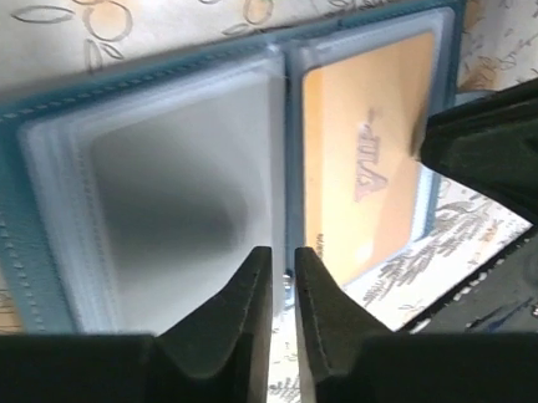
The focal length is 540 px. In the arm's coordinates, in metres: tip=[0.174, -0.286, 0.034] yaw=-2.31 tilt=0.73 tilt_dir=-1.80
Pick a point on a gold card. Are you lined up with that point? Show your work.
Gold card: pixel (365, 93)
Spot straight below the gripper: (253, 225)
Offset right in the image ≈ 0.038 m
Offset up in the image ≈ 0.034 m
Image right, in the arm's axes = (cos(yaw), sin(yaw)) = (cos(-2.31), sin(-2.31)) = (-0.674, -0.739)
Image up, in the arm's axes = (-sin(yaw), cos(yaw)) = (0.739, -0.674)
Move = offset right × image right + offset up × image up = 0.038 × (-0.674, -0.739) + 0.034 × (0.739, -0.674) = (0.000, -0.051) m
Goal = tip + move = (0.174, -0.286) + (0.000, -0.051) = (0.174, -0.337) m
Distance to move = √(0.000² + (-0.051)²) = 0.051 m
Lined up (within 0.02 m)? 0.051 ≥ 0.02, so no
